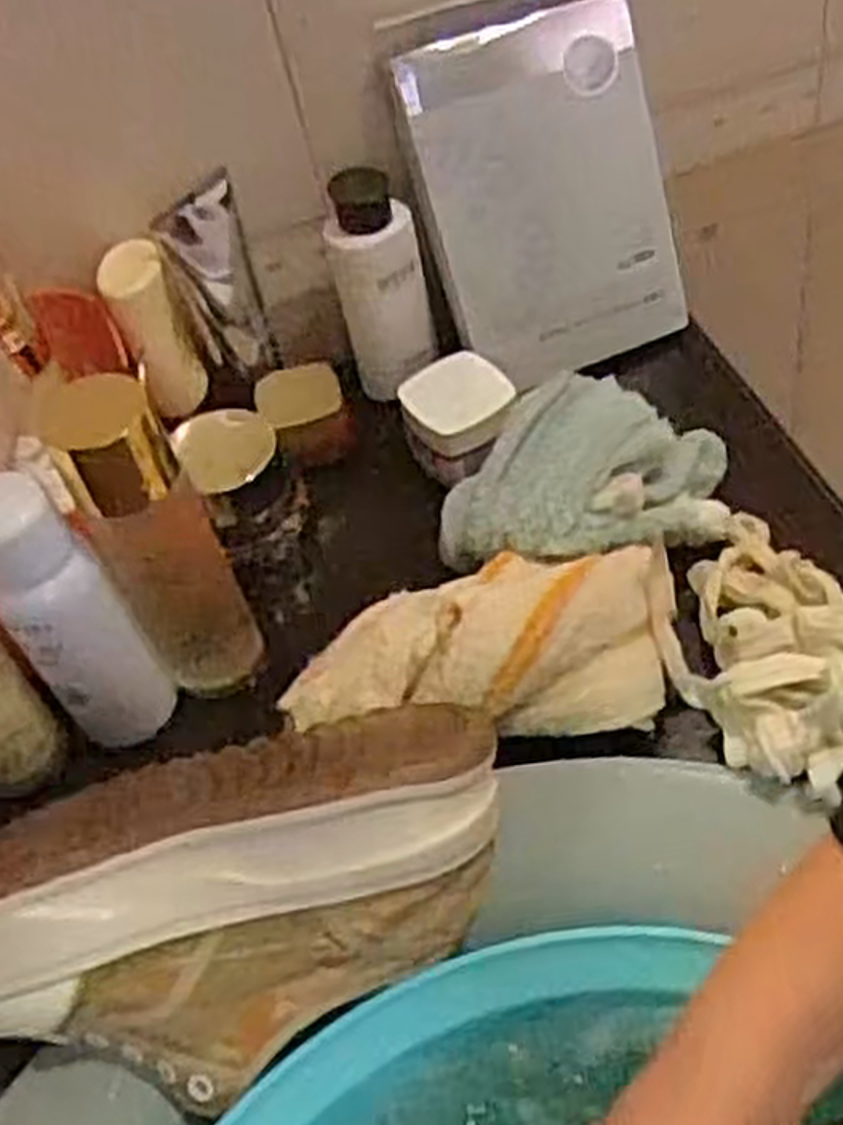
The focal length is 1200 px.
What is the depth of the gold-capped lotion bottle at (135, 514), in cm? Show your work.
Edge pixels: (72, 379), (230, 692)
Real size ≈ 14.4 cm
Size in the image = sqrt((230 - 72)^2 + (692 - 379)^2) = 351 px
Depth = focal length * real size / size in the image = 1200 * 14.4 / 351 = 49.2 cm
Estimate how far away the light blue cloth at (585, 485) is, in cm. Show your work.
Edge pixels: (442, 502), (728, 469)
Real size ≈ 13.1 cm
Size in the image = sqrt((728 - 442)^2 + (502 - 469)^2) = 288 px
Depth = focal length * real size / size in the image = 1200 * 13.1 / 288 = 54.6 cm
